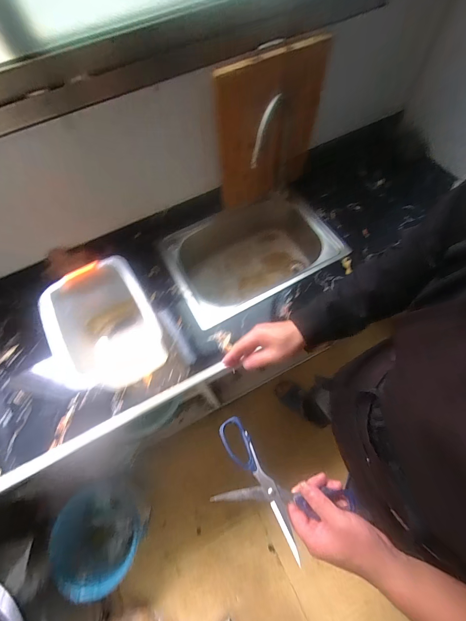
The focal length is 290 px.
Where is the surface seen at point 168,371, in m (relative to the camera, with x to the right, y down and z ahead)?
(-0.152, 0.145, 0.686)

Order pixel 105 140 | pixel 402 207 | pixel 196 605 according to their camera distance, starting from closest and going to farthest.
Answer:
pixel 105 140 < pixel 402 207 < pixel 196 605

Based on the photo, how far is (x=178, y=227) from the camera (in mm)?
829

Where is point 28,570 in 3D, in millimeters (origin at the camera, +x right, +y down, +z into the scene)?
(-596, 755, 844)

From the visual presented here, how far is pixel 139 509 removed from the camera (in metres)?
1.08

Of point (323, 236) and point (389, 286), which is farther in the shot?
point (323, 236)

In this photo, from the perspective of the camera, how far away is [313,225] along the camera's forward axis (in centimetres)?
79.1

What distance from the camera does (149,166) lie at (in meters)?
0.66

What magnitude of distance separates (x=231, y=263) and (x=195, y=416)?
2.325ft

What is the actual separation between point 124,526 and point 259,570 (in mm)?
508

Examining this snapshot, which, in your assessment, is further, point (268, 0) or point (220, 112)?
point (220, 112)

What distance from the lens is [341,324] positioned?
0.47 metres

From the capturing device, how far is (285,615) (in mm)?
981

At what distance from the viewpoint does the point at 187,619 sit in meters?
0.99

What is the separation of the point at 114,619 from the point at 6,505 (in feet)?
1.62

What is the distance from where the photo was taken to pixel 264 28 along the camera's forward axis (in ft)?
1.67

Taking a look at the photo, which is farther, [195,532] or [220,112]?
[195,532]

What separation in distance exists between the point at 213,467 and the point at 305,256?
3.074 ft

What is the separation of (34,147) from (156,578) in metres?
1.35

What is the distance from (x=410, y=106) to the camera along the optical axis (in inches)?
29.63

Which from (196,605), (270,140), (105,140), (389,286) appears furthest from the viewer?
(196,605)

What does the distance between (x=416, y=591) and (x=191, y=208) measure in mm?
815

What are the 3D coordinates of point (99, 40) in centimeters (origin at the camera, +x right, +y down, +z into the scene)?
(-19.9, -40.4, 43.3)
